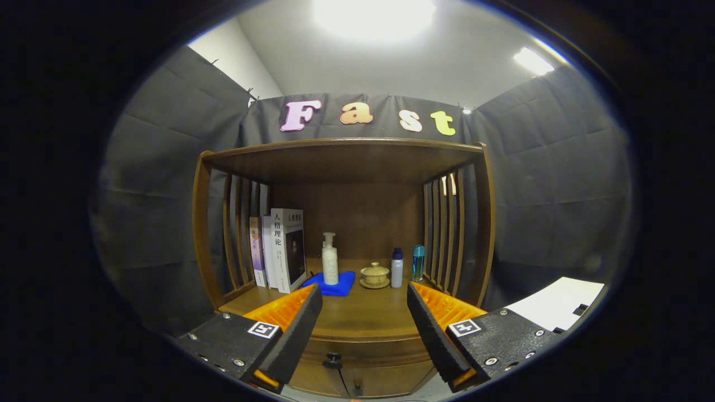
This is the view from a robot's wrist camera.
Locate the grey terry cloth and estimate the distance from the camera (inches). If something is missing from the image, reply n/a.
n/a
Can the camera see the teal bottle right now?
yes
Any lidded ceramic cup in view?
yes
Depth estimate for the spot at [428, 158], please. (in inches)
12.9 inches
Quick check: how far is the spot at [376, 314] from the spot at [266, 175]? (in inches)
19.0 inches
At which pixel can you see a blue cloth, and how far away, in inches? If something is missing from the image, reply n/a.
[332, 284], 19.2 inches
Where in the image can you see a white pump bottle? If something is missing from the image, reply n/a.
[330, 261]
